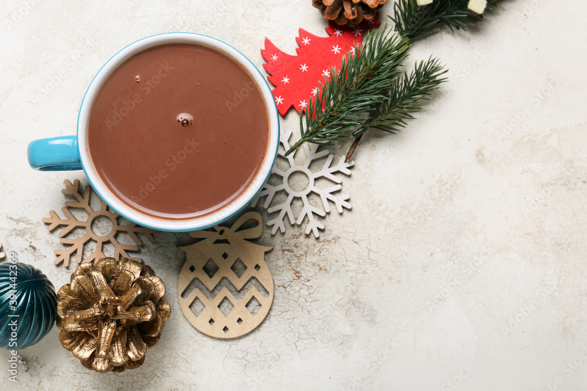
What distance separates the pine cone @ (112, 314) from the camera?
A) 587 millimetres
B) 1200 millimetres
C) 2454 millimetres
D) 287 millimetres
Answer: D)
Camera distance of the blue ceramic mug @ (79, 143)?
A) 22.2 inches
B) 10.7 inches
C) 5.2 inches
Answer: B)
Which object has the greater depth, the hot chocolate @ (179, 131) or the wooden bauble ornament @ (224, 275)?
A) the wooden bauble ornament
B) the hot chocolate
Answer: A)
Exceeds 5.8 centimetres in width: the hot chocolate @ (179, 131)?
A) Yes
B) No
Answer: A)
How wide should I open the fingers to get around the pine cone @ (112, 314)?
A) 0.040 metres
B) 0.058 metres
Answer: B)
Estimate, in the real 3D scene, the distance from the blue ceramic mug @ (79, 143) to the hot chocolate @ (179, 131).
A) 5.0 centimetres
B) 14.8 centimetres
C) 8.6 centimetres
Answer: A)
